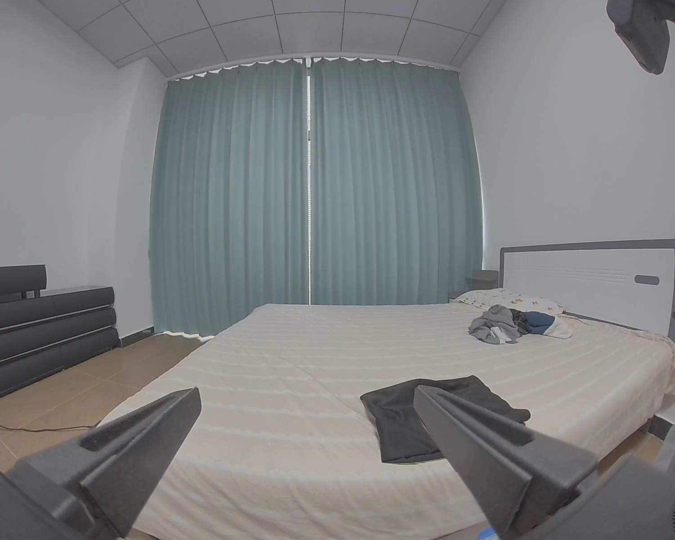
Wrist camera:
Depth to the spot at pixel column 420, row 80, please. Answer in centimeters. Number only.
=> 205.3
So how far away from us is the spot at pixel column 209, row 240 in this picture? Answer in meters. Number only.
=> 1.946
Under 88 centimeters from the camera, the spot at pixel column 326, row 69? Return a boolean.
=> False
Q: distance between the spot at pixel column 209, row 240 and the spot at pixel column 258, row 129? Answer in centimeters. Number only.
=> 116.1
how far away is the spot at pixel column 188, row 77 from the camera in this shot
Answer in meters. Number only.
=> 1.871
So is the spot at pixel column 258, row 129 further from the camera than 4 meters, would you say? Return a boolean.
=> False
